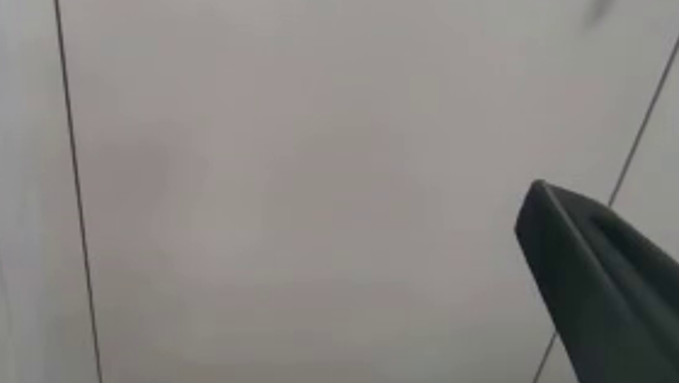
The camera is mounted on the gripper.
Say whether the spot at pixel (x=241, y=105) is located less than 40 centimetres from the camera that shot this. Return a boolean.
false

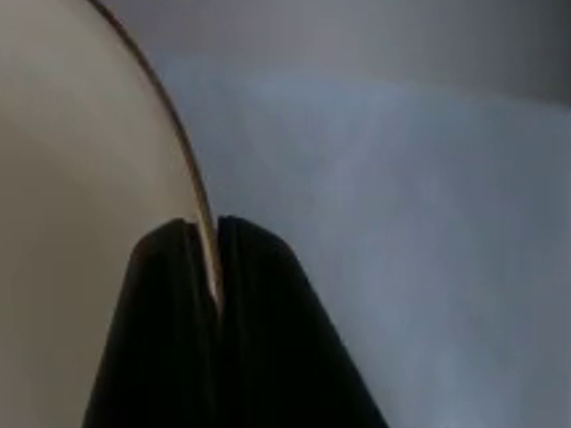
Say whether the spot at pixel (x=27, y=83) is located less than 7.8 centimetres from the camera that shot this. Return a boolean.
false

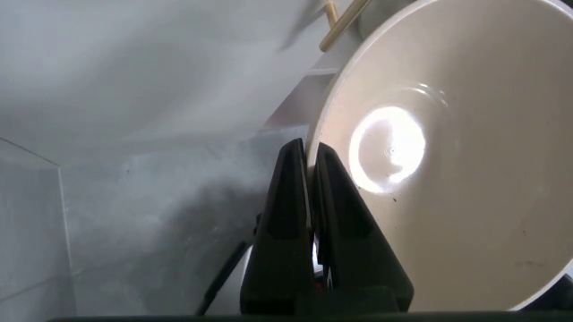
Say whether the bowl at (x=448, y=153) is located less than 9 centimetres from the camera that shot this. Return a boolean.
false

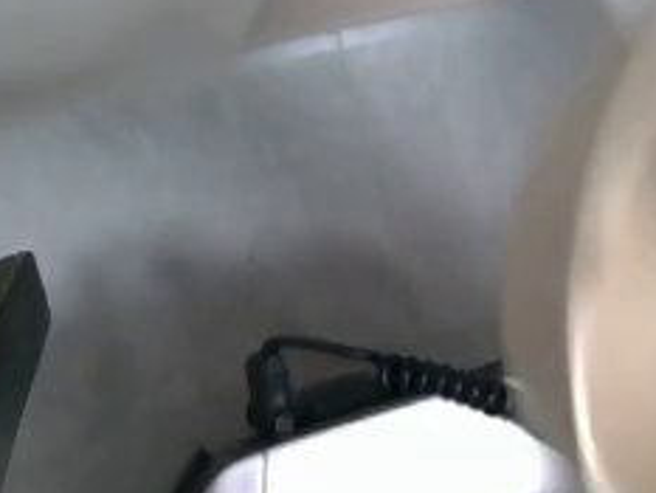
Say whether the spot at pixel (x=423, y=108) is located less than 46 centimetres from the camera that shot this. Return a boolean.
false

